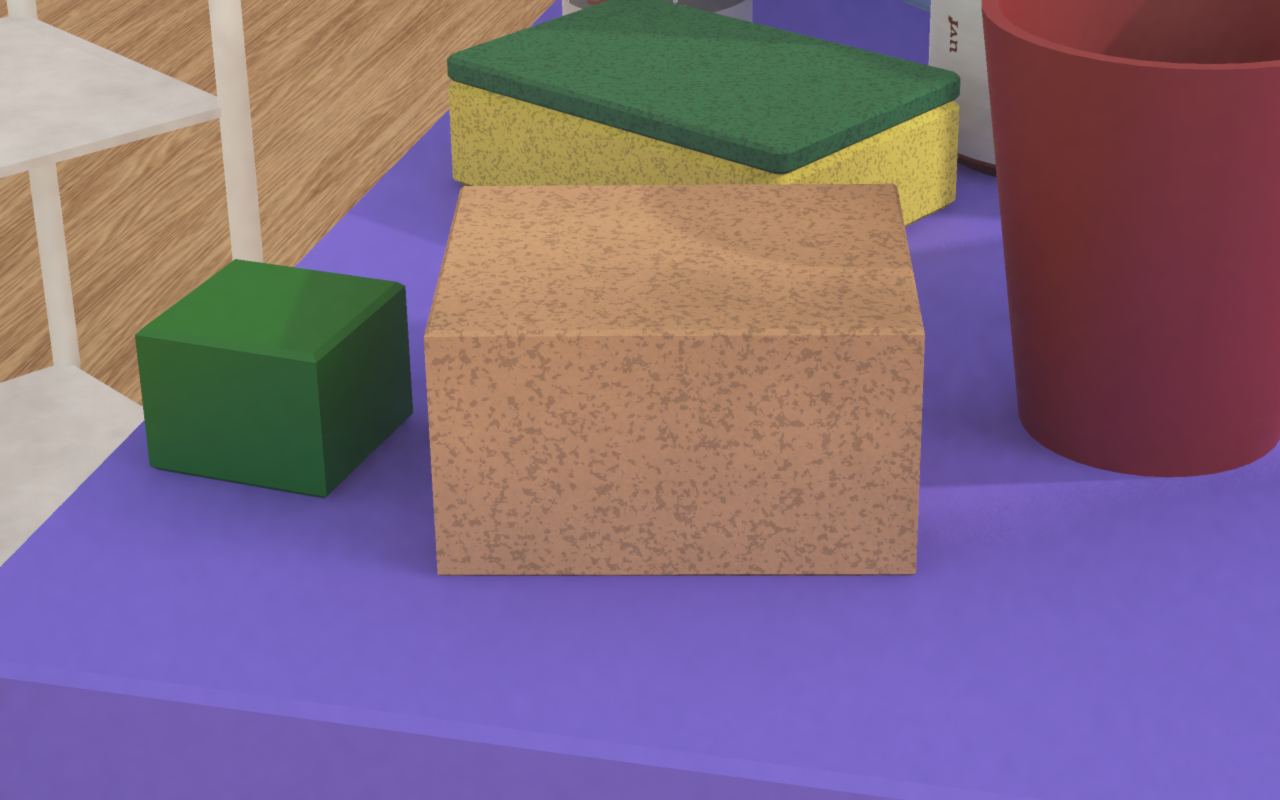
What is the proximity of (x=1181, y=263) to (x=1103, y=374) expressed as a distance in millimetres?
28

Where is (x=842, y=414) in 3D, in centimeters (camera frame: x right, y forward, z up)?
(3.4, 42.4, -0.2)

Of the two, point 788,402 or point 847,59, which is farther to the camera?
point 847,59

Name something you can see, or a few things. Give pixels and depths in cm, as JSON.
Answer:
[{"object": "box", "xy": [676, 382], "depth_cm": 42.2}]

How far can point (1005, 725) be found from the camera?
0.396m

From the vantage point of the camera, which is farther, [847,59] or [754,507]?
[847,59]

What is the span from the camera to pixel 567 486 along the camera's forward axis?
43.1 cm

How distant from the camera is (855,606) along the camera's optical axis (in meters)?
0.429

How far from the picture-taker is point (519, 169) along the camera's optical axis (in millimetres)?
593

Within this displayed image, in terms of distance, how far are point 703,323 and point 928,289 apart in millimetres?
141

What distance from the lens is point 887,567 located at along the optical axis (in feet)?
1.433

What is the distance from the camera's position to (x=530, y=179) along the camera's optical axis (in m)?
0.592

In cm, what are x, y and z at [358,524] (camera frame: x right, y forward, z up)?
(-5.1, 45.8, -2.3)

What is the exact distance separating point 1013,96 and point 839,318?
59 mm

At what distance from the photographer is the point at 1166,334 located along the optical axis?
1.486 feet

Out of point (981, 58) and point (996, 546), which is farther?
point (981, 58)

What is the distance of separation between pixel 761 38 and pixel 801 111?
54 mm

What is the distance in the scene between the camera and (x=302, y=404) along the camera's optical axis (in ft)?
1.505
